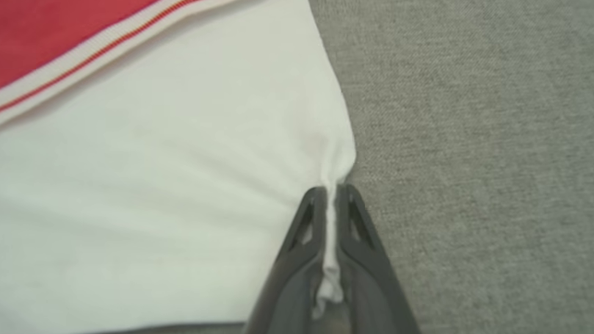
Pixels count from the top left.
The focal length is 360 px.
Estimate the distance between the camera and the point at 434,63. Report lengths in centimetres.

approximately 12.4 cm

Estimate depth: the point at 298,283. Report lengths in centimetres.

approximately 7.2 cm

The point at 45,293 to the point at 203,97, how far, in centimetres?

approximately 7.0 cm

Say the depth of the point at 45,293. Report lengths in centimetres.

approximately 9.5 cm

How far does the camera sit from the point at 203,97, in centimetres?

approximately 11.9 cm

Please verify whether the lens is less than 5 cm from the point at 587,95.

no

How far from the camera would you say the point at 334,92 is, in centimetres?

approximately 11.8 cm

